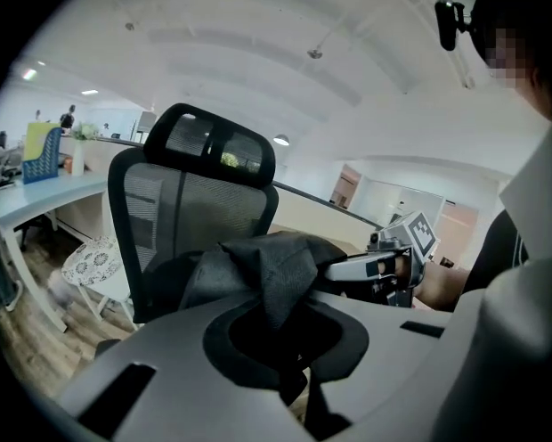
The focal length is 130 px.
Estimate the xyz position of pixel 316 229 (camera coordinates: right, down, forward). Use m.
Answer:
(0.332, 0.069, 1.074)

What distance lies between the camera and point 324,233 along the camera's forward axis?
1109 mm

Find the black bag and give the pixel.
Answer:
[263, 262]

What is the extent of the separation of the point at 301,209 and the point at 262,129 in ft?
14.236

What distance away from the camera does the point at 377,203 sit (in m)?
3.407

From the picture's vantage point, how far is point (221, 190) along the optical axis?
1.333 feet

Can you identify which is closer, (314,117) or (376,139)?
(376,139)

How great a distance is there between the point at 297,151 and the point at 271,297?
4.895m

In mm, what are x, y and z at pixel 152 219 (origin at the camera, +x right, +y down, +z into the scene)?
(-326, -4, 283)

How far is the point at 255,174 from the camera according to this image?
0.410 meters

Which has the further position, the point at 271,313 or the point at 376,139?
the point at 376,139

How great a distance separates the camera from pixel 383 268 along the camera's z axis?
0.143m

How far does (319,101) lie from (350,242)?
3.545 m

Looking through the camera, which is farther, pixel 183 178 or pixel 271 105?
pixel 271 105

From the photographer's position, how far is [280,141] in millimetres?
3672

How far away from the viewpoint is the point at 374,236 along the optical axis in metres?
0.199

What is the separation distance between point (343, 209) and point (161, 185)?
118.8cm

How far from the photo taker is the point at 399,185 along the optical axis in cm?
285.1
